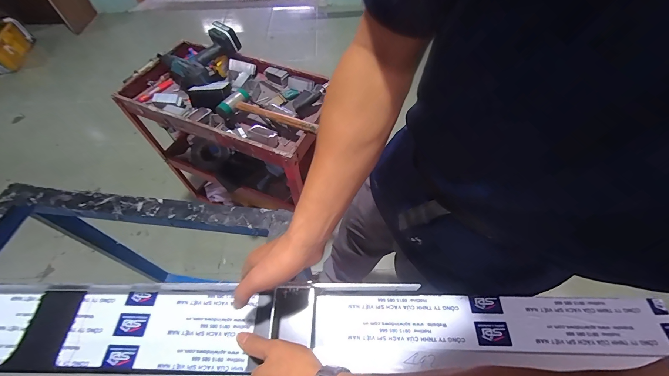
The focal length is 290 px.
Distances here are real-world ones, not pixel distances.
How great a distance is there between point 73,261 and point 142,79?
3.609ft

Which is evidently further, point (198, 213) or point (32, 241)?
point (32, 241)

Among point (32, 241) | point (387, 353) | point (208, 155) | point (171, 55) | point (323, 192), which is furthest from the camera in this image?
point (32, 241)

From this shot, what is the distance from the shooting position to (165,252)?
1.249 meters

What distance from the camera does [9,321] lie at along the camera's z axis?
41.3 cm

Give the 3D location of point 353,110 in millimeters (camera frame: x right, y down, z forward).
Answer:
(21, -83, 312)

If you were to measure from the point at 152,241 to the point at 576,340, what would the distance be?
1.346m

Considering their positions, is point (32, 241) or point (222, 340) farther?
point (32, 241)

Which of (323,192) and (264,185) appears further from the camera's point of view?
(264,185)

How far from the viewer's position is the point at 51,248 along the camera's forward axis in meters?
1.400

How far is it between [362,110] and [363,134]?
0.027 metres

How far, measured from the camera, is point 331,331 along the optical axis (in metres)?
0.399

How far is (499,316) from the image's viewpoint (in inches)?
15.92

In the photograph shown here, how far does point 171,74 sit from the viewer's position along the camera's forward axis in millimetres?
1021

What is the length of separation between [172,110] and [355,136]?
79.4 cm

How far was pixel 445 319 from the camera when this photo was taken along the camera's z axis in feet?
1.327

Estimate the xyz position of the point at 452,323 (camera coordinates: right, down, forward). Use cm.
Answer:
(16.4, 18.8, 40.1)

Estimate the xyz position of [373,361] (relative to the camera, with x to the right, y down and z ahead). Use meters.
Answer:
(0.052, 0.226, 0.379)

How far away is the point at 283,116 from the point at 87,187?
1408 mm

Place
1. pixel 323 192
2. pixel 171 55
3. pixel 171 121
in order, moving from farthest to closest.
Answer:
pixel 171 55 > pixel 171 121 > pixel 323 192

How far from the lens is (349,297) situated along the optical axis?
42.3 centimetres

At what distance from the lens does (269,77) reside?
1.001 meters

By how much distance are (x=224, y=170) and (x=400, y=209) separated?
914mm
